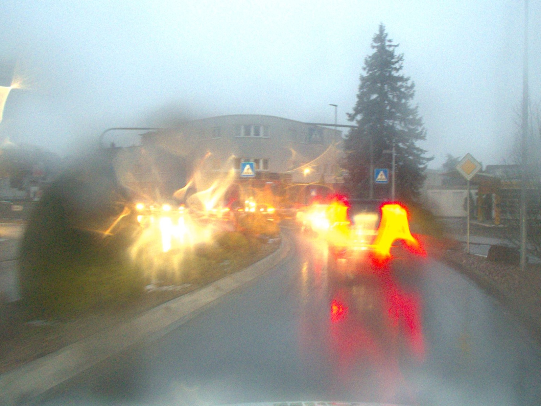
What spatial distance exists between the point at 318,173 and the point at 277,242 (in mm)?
52185

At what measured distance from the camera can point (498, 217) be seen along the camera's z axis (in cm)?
1558

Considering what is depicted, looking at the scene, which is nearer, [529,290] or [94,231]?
[94,231]

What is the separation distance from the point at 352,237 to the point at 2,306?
8.29 meters

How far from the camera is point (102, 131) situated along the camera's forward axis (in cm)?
3449

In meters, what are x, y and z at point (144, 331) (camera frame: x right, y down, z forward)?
(-1.45, 1.41, 6.35)

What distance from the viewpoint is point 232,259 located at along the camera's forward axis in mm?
10871

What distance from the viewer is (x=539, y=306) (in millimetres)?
7720

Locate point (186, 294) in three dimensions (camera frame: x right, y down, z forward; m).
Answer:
(-1.25, 1.31, 8.25)

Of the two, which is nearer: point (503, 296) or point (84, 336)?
point (84, 336)

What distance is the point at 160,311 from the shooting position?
23.7ft

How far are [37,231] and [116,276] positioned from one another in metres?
1.09

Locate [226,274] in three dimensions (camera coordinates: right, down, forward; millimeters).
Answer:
(-853, 1314, 10509)

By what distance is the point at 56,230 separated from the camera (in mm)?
6600

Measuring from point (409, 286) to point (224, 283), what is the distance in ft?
15.6

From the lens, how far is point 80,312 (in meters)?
6.41

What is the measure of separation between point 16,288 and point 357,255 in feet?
24.7

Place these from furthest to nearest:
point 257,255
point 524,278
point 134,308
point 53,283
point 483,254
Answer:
point 483,254
point 257,255
point 524,278
point 134,308
point 53,283

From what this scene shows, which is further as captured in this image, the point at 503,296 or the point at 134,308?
the point at 503,296

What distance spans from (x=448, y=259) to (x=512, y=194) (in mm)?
2432

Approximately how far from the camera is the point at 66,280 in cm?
647

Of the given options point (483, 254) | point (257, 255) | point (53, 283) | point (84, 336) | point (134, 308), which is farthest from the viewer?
point (483, 254)

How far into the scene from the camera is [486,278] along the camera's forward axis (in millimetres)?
10721
